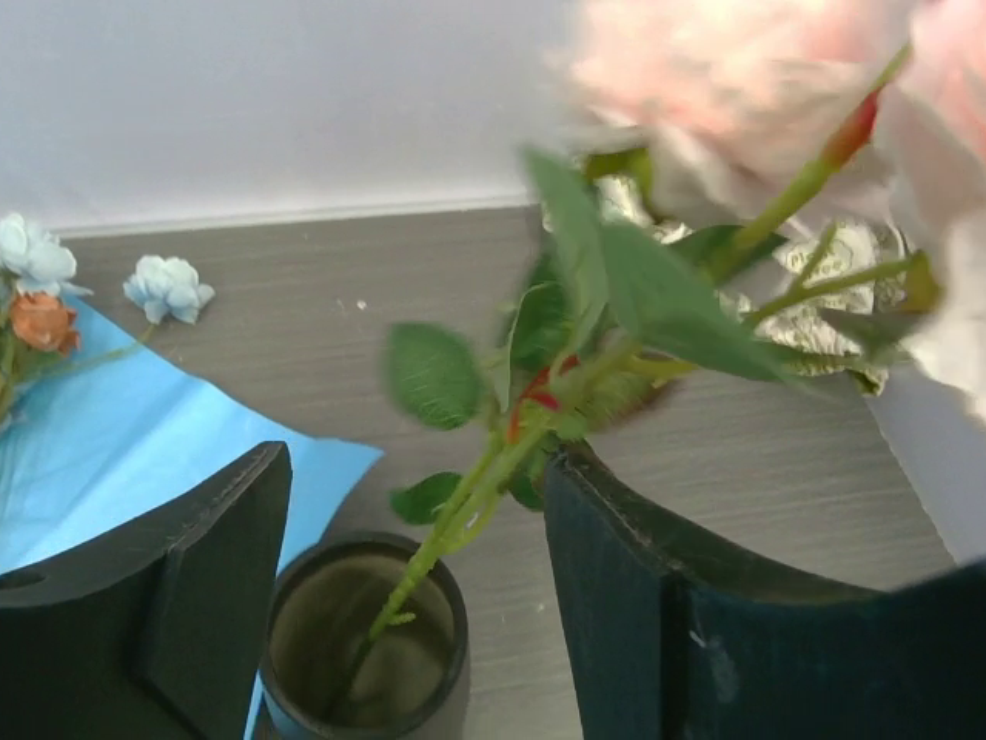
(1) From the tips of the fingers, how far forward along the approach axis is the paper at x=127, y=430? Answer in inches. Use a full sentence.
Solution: Counting only the direction the gripper points, the paper at x=127, y=430 is ahead of the jaw tips by 8 inches.
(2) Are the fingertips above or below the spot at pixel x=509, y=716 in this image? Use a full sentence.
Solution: In the image, the fingertips are above the spot at pixel x=509, y=716.
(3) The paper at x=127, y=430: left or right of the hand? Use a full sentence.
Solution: Measured against the claw, the paper at x=127, y=430 lies left.
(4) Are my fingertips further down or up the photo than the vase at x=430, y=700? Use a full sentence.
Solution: In the photo, the fingertips appear further up.
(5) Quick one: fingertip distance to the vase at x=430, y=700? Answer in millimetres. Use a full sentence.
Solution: The vase at x=430, y=700 is located 102 millimetres from the end effector's fingertips.
